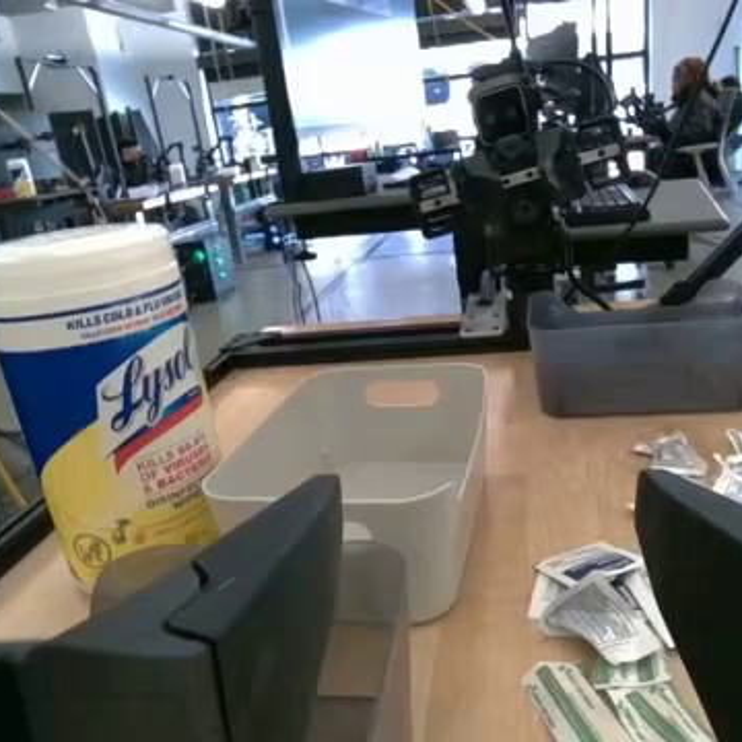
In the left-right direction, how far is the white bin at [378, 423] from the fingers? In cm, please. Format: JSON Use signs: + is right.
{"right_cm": -4.5}

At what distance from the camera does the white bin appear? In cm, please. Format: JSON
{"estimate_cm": 51.5}

